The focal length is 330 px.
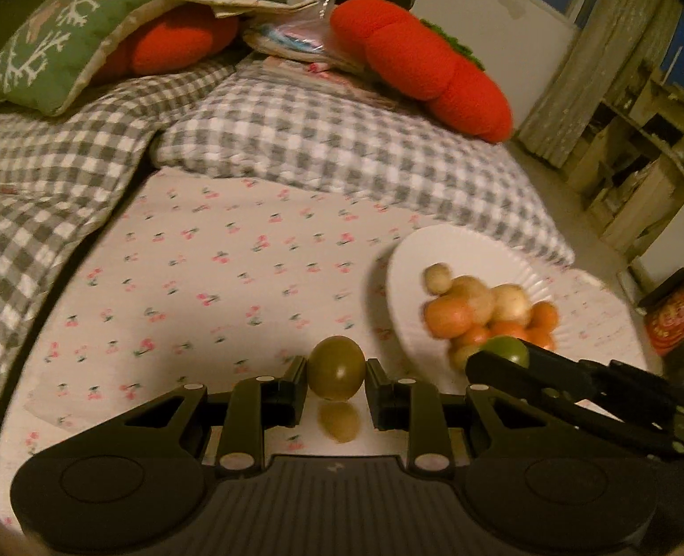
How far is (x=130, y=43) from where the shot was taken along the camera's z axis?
0.312 meters

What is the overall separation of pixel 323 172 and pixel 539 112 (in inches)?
87.89

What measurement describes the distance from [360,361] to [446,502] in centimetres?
10.1

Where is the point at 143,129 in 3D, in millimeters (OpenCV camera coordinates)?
(-210, -161, 280)

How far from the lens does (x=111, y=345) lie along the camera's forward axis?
0.682 feet

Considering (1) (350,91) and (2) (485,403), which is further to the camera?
(1) (350,91)

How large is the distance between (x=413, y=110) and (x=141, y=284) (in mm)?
458

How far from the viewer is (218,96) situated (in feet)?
1.193

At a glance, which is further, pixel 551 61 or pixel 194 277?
pixel 551 61

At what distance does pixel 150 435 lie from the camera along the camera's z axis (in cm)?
6.1

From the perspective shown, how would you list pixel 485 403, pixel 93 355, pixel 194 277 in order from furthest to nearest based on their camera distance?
1. pixel 194 277
2. pixel 93 355
3. pixel 485 403

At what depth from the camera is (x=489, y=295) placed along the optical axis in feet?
0.934

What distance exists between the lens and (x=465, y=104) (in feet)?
1.352

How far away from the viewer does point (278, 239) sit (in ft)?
1.045

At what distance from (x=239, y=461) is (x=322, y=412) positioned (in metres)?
0.178

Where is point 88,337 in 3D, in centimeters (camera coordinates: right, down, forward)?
(-20.2, 4.6, 20.4)

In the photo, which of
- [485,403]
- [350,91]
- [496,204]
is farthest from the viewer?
[350,91]

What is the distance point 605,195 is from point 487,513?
2.238 meters

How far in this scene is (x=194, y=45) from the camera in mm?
380

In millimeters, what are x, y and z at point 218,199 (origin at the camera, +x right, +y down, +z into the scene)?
(-132, -86, 332)

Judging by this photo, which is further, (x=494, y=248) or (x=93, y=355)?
(x=494, y=248)

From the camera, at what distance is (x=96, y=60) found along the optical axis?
9.75 inches

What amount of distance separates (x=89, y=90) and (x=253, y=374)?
44.9 cm
